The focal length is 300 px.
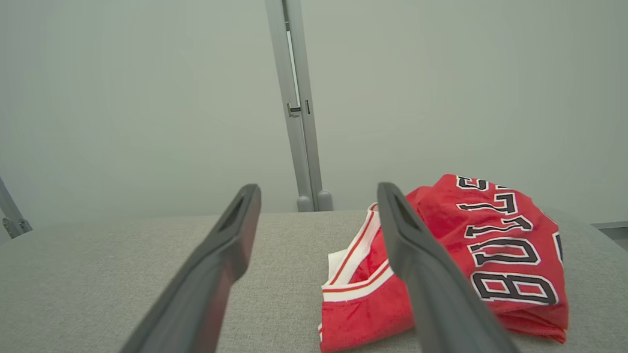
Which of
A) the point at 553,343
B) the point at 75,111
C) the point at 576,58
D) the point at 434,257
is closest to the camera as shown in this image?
the point at 434,257

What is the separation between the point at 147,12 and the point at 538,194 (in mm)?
1050

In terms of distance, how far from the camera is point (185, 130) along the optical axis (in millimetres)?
749

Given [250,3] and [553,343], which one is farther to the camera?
[250,3]

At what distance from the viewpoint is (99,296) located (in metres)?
0.37

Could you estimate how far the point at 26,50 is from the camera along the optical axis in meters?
0.67

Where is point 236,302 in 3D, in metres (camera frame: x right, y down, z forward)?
(-0.085, 0.139, 0.324)

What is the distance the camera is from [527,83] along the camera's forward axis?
648mm

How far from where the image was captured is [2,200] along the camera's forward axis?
835 millimetres

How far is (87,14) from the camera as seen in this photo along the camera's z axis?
645mm

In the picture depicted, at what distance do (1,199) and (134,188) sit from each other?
1.442 feet

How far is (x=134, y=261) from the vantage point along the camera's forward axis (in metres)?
0.43

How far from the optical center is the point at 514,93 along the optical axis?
25.90 inches

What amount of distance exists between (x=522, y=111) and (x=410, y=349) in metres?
0.65

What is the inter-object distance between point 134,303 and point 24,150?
2.542 ft

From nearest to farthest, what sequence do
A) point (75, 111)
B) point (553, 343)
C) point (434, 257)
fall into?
point (434, 257), point (553, 343), point (75, 111)

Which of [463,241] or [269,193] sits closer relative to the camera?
[463,241]

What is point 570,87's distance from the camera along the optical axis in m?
0.64

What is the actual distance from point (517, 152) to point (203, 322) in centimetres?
83.2

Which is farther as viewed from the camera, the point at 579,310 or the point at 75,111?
the point at 75,111

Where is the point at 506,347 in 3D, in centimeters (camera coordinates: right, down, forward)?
(3.6, 3.2, 5.5)

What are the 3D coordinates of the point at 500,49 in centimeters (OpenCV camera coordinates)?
(40.5, -27.6, 62.6)

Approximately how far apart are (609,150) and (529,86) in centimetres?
27.4
